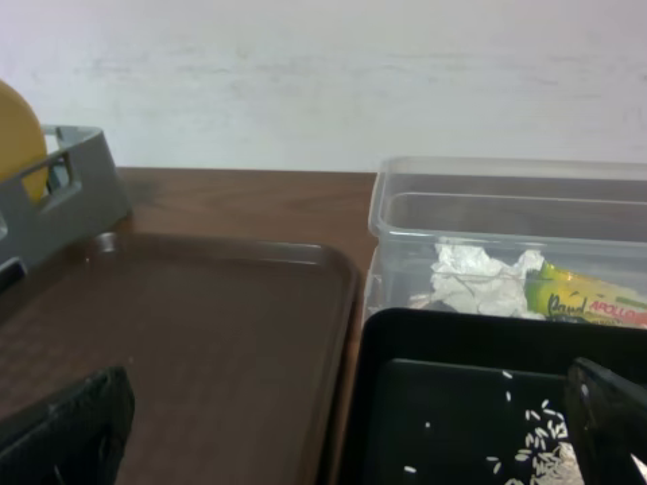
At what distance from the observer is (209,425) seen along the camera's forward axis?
28.0 cm

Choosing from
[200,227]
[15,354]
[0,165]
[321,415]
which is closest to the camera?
[321,415]

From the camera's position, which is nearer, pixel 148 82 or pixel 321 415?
pixel 321 415

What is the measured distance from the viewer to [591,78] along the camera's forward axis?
510mm

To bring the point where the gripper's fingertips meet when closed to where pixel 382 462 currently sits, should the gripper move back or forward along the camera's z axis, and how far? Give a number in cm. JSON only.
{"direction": "forward", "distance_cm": 15.7}

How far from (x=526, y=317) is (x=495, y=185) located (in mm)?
118

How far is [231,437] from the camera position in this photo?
27.2 centimetres

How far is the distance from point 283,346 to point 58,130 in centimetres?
40.0

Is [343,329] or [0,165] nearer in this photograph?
[343,329]

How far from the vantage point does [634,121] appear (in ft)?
1.725

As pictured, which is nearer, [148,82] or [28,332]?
[28,332]

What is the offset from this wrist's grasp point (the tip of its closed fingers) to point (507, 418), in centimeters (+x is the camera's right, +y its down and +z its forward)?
(11.3, 7.7, 17.6)

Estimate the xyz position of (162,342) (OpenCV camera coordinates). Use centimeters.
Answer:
(-12.6, 7.9, 34.6)

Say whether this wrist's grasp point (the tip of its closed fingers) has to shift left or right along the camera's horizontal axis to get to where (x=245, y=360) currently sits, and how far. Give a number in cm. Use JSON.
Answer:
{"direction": "left", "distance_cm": 6.0}

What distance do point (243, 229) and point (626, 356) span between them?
1.218 ft

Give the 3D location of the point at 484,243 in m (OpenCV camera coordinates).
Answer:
(0.112, 0.000, 0.299)

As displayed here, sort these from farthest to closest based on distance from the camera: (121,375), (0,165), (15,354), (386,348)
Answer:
(0,165), (15,354), (386,348), (121,375)

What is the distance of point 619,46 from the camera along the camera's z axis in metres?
0.488

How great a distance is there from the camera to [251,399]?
296 mm

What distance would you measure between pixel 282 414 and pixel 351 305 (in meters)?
0.114

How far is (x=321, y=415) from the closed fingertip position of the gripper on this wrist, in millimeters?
200

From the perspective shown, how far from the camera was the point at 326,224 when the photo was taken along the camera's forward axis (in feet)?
1.634

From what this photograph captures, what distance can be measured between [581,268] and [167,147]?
55.7 cm

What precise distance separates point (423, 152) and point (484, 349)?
34.9cm

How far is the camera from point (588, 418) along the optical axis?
0.277 feet

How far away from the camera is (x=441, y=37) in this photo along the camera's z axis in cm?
51.4

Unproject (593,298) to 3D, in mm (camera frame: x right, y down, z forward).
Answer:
(201, 42, 317)
